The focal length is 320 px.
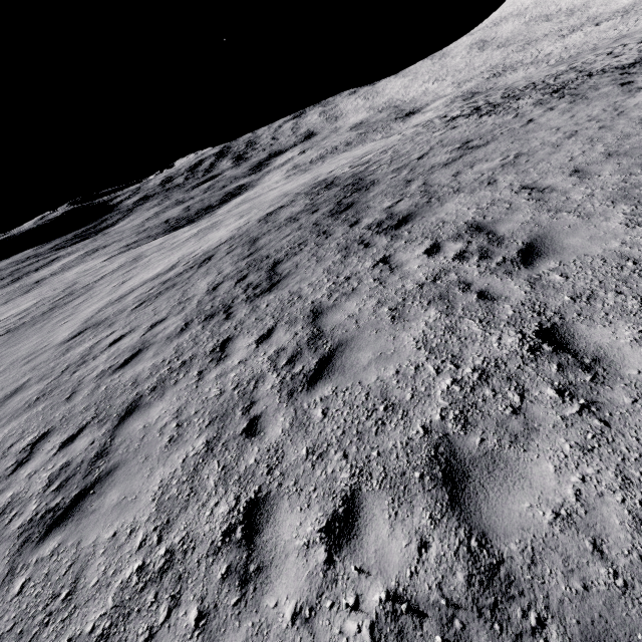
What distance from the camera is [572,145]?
9320 millimetres

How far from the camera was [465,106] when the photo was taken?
31656 mm

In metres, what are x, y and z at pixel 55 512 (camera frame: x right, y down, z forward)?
(-3.86, 2.78, 4.66)

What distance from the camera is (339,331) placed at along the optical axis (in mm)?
5793

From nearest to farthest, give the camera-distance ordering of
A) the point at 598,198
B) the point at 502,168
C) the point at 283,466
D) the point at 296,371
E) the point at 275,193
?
the point at 283,466 < the point at 296,371 < the point at 598,198 < the point at 502,168 < the point at 275,193

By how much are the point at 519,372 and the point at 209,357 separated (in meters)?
5.57

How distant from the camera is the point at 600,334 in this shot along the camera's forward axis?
3.78 meters

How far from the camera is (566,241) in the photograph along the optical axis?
18.2ft

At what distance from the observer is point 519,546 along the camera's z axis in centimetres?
249

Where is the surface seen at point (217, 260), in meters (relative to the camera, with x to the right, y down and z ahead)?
(-4.30, -2.52, 13.30)

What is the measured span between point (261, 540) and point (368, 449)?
1.43 m

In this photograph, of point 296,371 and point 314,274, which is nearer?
point 296,371

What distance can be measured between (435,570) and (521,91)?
31.7 metres

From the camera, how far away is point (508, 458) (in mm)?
3037

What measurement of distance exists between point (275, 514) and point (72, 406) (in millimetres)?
6330

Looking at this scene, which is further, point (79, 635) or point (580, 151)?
point (580, 151)

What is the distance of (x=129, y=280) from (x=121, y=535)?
15.2 metres

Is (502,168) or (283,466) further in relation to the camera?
(502,168)

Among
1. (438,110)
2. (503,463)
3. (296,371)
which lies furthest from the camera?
(438,110)

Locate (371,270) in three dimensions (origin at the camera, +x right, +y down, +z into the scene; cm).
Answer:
(116, -116, 734)

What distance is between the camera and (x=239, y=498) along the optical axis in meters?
3.74

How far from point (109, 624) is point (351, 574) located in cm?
247

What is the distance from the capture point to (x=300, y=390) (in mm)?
4875
